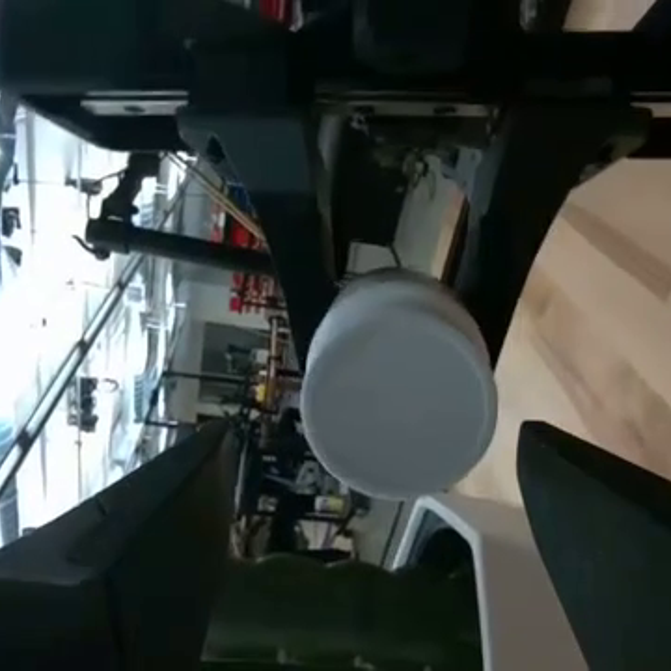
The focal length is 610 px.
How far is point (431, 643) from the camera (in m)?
0.246
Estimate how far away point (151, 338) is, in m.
4.126
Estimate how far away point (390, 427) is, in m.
0.108
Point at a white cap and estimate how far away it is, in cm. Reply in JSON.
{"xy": [399, 388], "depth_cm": 10.6}
